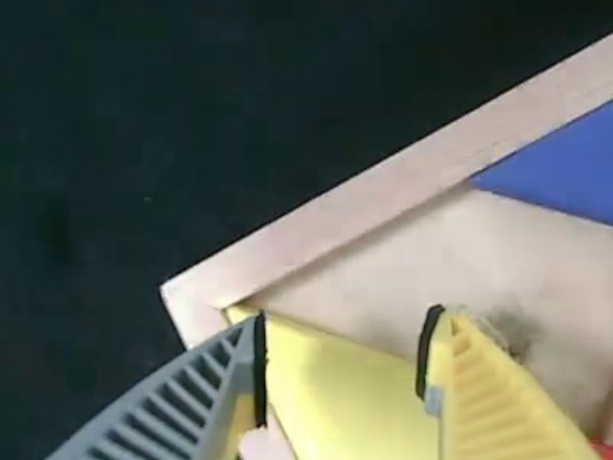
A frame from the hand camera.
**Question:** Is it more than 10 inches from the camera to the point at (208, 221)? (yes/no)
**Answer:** No.

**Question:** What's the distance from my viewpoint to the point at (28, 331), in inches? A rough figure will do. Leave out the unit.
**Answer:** 6

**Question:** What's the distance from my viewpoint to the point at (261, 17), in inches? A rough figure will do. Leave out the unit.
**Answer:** 6

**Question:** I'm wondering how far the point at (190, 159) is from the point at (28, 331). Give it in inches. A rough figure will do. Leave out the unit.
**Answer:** 2

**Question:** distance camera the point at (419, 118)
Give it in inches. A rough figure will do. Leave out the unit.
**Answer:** 5

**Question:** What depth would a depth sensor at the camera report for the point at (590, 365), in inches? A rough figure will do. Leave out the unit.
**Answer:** 5

